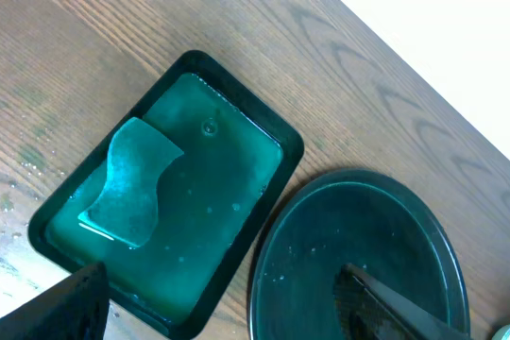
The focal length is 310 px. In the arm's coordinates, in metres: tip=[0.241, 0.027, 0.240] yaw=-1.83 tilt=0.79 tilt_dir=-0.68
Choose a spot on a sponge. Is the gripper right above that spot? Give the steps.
Sponge: pixel (120, 213)
Spot straight below the gripper: (130, 257)
Offset right in the picture ≈ -0.016 m
Offset up in the picture ≈ 0.040 m
Picture right, in the arm's axes = (cos(yaw), sin(yaw)) = (cos(-1.83), sin(-1.83)) = (-0.256, -0.967)
Picture up, in the arm's axes = (-sin(yaw), cos(yaw)) = (0.967, -0.256)
Move = offset right · picture right + offset up · picture up = -0.016 · (-0.256, -0.967) + 0.040 · (0.967, -0.256) = (0.043, 0.005) m
New position = tip + move = (0.241, 0.027) + (0.043, 0.005) = (0.284, 0.032) m
Distance to move = √(0.043² + 0.005²) = 0.043 m
Lined up (within 0.02 m)? 0.043 ≥ 0.02, so no
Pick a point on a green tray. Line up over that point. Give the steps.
Green tray: pixel (178, 321)
Spot straight below the gripper: (130, 257)
Offset right in the picture ≈ 0.055 m
Offset up in the picture ≈ -0.065 m
Picture right, in the arm's axes = (cos(yaw), sin(yaw)) = (cos(-1.83), sin(-1.83)) = (-0.256, -0.967)
Picture up, in the arm's axes = (-sin(yaw), cos(yaw)) = (0.967, -0.256)
Move = offset right · picture right + offset up · picture up = 0.055 · (-0.256, -0.967) + (-0.065) · (0.967, -0.256) = (-0.077, -0.037) m
New position = tip + move = (0.241, 0.027) + (-0.077, -0.037) = (0.164, -0.010) m
Distance to move = √((-0.077)² + (-0.037)²) = 0.085 m
Already lined up (within 0.02 m)? 0.085 ≥ 0.02, so no
